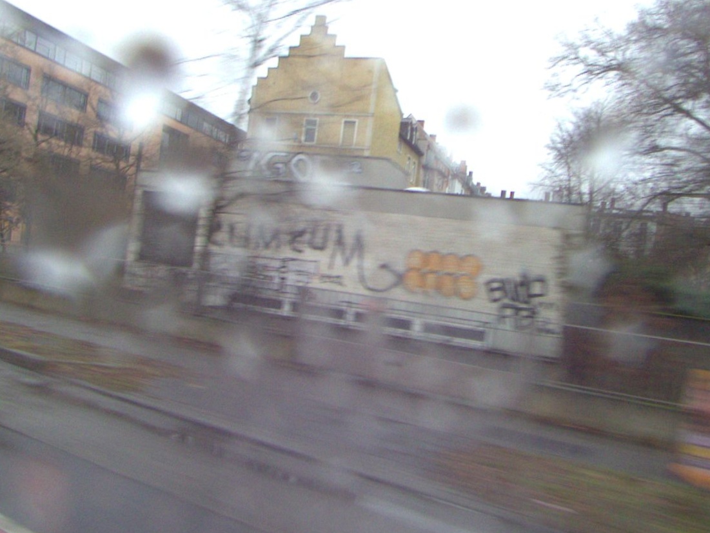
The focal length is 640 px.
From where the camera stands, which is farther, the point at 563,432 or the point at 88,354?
the point at 88,354

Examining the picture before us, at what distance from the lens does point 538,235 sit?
2195cm

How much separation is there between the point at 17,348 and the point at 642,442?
8653mm

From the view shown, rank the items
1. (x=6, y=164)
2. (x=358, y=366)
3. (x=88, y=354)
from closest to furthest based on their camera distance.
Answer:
(x=88, y=354) → (x=358, y=366) → (x=6, y=164)

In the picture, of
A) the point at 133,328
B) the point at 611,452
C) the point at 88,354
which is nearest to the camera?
the point at 611,452

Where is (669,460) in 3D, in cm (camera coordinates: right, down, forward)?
(369, 220, 745)

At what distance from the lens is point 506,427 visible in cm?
813

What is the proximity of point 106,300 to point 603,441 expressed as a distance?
10.2 metres

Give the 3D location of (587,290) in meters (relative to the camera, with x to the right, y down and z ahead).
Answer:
(6.18, 0.62, 17.04)

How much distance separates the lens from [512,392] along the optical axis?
29.7 ft

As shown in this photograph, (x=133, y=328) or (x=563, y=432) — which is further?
(x=133, y=328)

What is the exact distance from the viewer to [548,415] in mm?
8734

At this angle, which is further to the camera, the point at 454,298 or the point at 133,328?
the point at 454,298

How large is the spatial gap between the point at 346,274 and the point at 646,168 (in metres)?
17.1

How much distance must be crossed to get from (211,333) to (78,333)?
2.48 metres

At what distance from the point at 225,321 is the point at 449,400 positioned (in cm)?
458

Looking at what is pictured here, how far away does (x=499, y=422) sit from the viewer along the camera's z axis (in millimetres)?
8479

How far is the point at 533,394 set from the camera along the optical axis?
8726mm

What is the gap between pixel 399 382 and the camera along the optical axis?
9908 mm

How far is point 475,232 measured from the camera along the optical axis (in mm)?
22677

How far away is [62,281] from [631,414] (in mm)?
12107

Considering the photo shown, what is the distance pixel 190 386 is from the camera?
330 inches

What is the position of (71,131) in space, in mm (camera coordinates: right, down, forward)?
(-13916, -6332, 31256)
